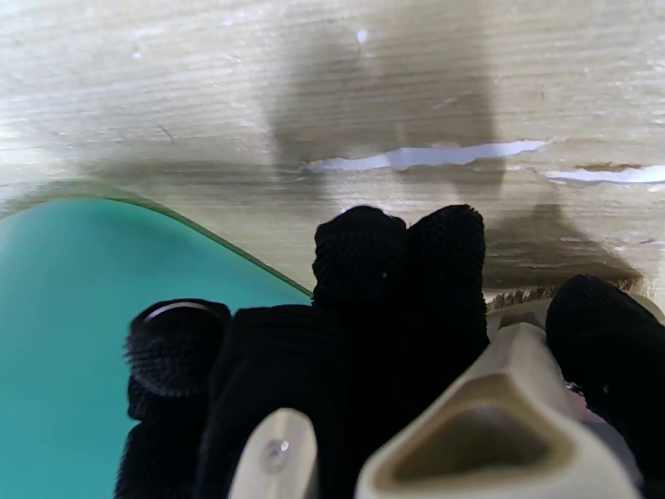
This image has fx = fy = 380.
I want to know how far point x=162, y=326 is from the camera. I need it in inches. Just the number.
2.7
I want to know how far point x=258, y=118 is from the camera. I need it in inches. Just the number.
4.1
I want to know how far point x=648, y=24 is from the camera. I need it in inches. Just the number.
2.7
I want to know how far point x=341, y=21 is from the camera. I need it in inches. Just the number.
3.0
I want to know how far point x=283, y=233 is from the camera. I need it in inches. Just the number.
6.3
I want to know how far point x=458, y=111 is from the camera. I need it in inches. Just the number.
3.7
